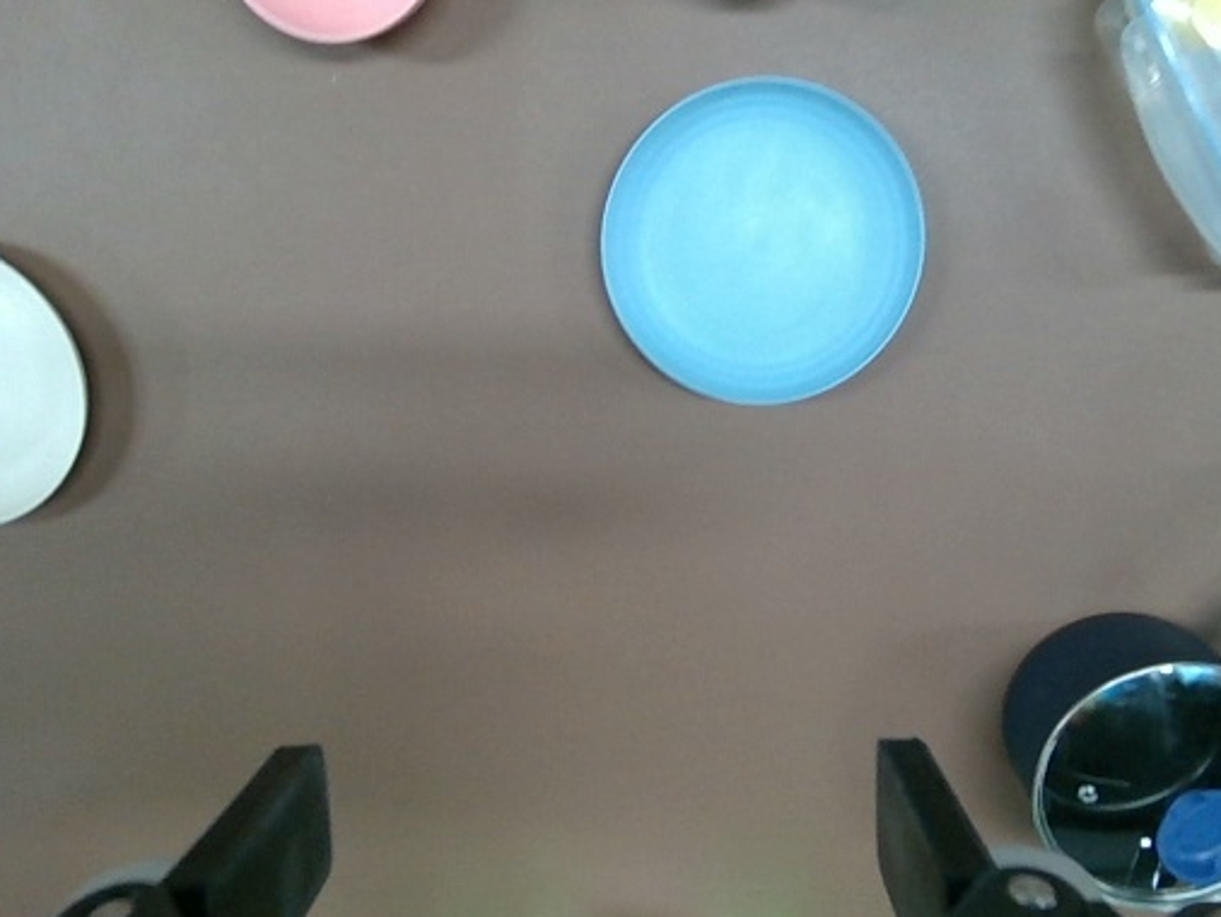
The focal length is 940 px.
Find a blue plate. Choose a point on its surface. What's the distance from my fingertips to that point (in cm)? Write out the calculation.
Where the fingertips would meet: at (605, 754), depth ≈ 16.4 cm
Blue plate: at (766, 211), depth ≈ 59.7 cm
Forward = object depth − fingertip depth = 59.7 − 16.4 = 43.3 cm
Right of the fingertips ≈ 7.4 cm
Down from the fingertips ≈ -18.9 cm
Total distance = √(forward² + right² + down²) = √(43.3² + 7.4² + (-18.9)²) = 47.8 cm
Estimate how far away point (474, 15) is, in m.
0.583
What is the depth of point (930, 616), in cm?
64.9
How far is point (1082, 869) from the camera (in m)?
0.614
